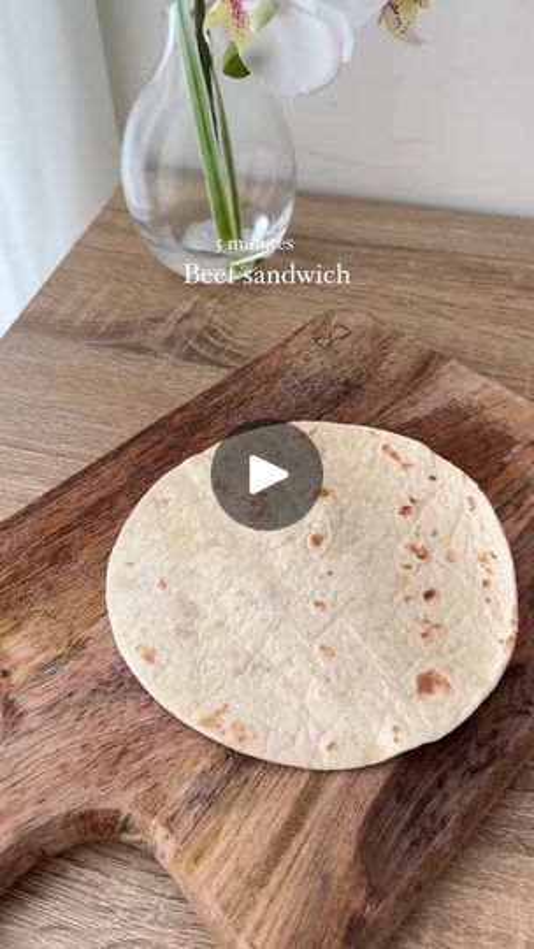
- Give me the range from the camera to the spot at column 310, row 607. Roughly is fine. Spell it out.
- seventy-four centimetres
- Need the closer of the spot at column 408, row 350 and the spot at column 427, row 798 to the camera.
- the spot at column 427, row 798
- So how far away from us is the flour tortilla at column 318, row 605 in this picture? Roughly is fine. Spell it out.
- seventy-four centimetres
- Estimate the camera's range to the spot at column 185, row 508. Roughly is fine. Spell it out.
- seventy-eight centimetres
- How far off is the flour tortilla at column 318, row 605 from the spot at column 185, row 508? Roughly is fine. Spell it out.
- nine centimetres
